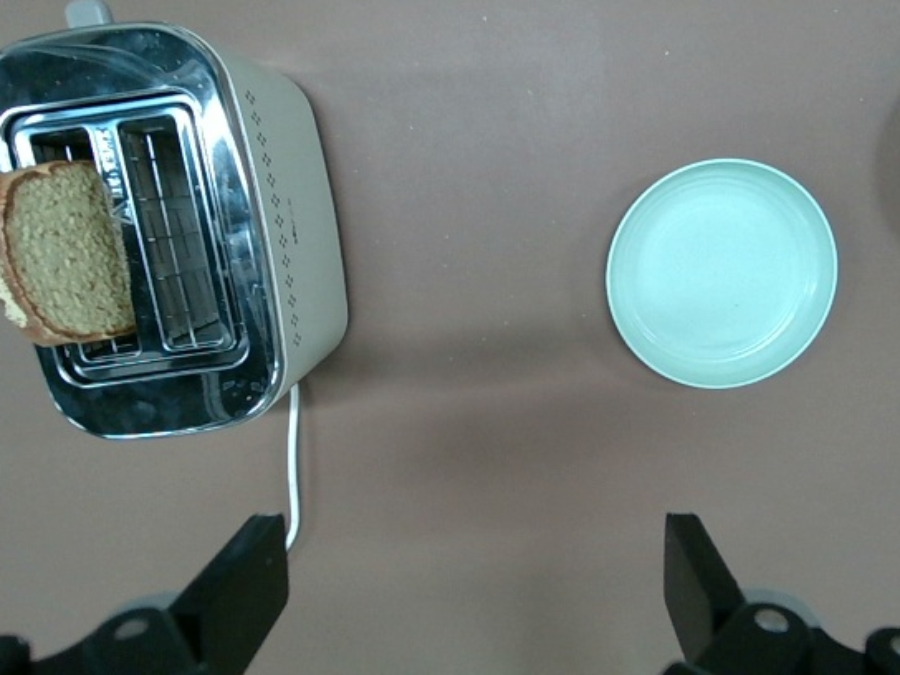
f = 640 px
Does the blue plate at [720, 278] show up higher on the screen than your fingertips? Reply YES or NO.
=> YES
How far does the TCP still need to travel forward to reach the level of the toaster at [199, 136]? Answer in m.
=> 0.218m
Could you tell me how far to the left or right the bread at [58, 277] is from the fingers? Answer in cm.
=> left by 25.1cm
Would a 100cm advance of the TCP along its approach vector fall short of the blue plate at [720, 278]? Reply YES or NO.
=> NO
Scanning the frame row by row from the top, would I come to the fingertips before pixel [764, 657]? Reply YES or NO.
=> YES
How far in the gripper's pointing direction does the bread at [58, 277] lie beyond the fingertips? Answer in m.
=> 0.201m
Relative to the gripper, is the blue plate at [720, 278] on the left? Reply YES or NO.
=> NO
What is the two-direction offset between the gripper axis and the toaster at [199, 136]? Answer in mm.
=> left by 176mm, up by 130mm
